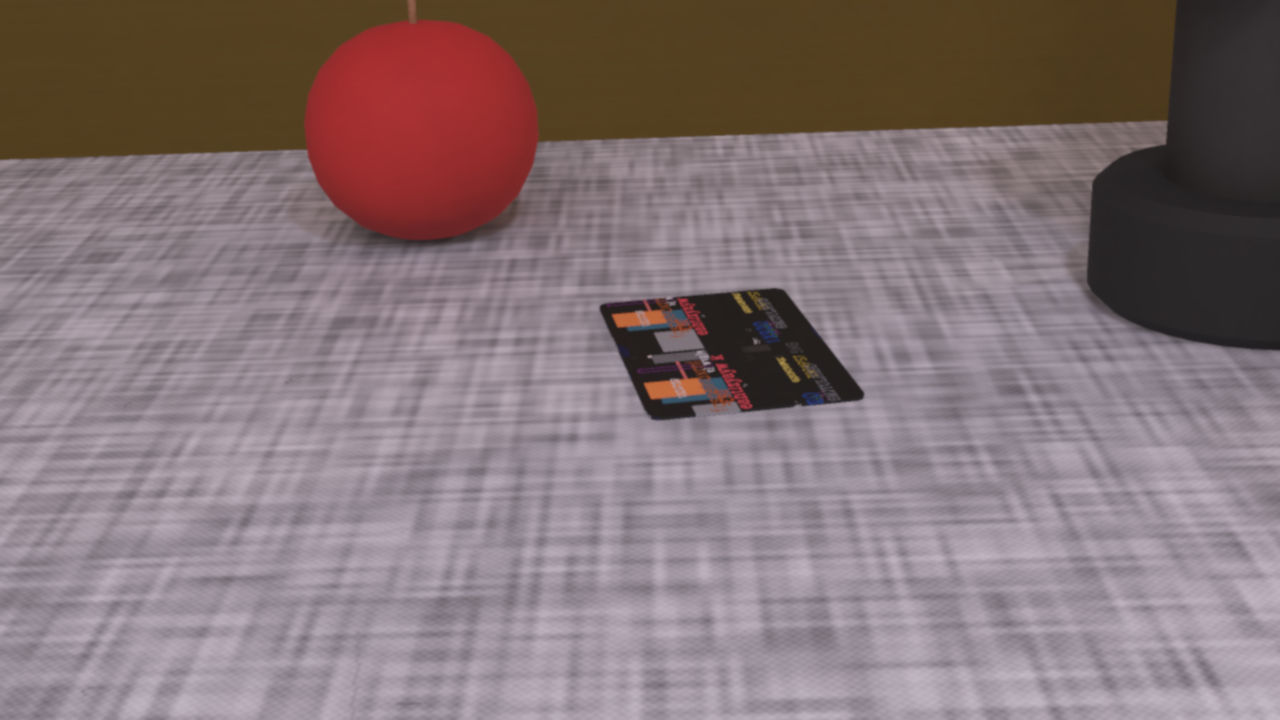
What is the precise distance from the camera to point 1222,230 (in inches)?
17.07

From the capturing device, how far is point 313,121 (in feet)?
1.76

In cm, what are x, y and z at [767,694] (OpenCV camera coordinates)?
(2.2, 5.8, 30.0)

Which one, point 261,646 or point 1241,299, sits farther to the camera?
point 1241,299

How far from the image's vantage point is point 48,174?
657mm

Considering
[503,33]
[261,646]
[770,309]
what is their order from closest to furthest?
[261,646] → [770,309] → [503,33]

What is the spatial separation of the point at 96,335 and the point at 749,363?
0.608ft

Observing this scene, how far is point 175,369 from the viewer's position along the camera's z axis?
0.46m

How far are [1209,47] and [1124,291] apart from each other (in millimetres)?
66

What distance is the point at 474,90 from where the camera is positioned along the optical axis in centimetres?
52.5

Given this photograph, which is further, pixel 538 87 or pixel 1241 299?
pixel 538 87

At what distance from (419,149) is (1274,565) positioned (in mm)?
283

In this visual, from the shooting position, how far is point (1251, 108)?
0.44 metres

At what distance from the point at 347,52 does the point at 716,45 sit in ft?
1.49

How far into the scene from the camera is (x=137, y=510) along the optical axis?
1.240 ft

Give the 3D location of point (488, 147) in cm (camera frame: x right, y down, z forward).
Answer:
(-4.6, -6.5, 52.9)

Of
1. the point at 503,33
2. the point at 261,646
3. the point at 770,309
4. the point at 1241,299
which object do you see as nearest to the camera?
the point at 261,646

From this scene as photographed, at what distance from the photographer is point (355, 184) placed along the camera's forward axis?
0.53m

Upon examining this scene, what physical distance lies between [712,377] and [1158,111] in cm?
61.9

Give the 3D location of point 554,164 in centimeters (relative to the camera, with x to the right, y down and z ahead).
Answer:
(-3.2, -7.3, 64.4)

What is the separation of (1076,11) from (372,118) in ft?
1.81

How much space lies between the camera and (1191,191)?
45.6 cm

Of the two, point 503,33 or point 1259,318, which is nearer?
point 1259,318
